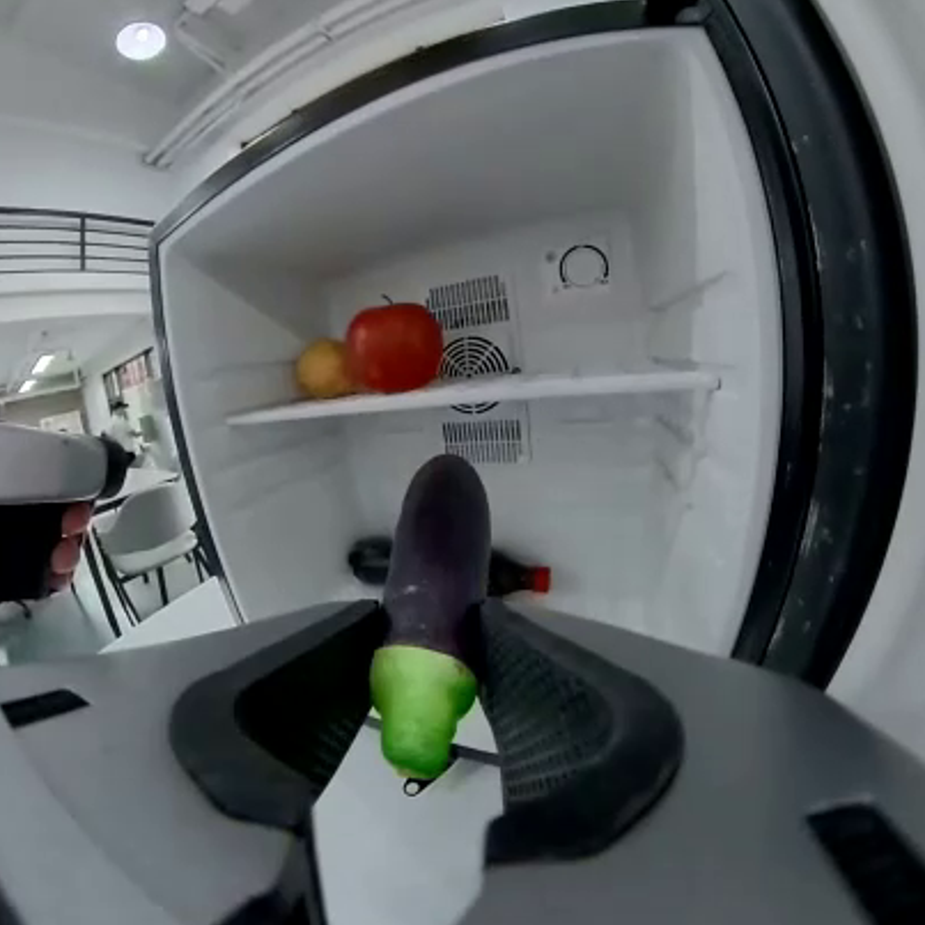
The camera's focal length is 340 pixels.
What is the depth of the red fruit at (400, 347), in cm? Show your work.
Real size ~ 7.3 cm
Edge pixels: (347, 347), (441, 347)
Apparent size = 441 - 347 = 94 px
Depth = focal length * real size / apparent size = 340 * 7.3 / 94 = 26.4 cm
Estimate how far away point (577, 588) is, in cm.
35.9
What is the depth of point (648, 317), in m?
0.26
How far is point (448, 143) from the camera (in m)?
0.17
